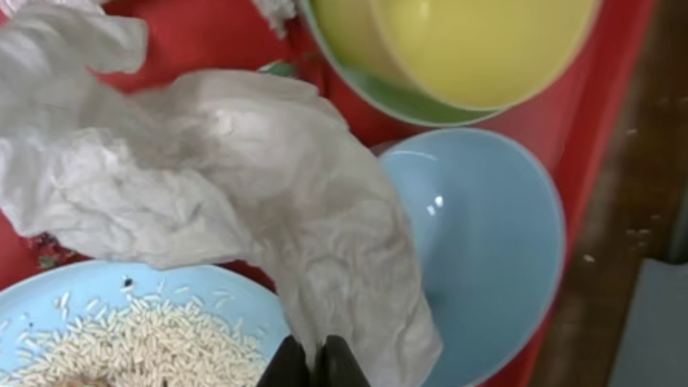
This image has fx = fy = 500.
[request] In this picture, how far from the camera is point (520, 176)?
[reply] 21.3 cm
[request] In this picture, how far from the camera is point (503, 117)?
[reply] 25.2 cm
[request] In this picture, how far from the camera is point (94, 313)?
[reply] 20.1 cm
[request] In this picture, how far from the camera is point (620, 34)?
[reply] 25.8 cm
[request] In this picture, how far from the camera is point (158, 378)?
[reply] 21.2 cm
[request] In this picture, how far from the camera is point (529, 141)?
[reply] 26.1 cm
